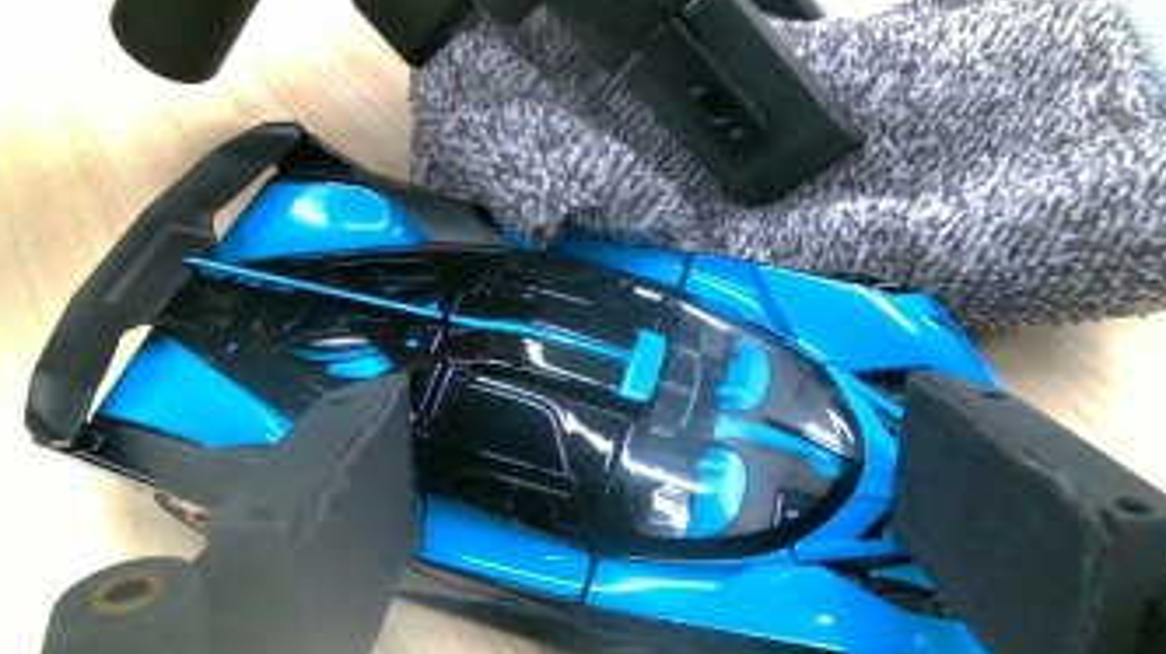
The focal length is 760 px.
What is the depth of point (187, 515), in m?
0.113
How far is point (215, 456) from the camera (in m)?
0.105
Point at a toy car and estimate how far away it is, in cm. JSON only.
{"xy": [656, 389], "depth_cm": 10.4}
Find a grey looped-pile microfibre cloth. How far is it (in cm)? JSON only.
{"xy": [1034, 197], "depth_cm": 12.2}
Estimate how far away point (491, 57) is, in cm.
13.5
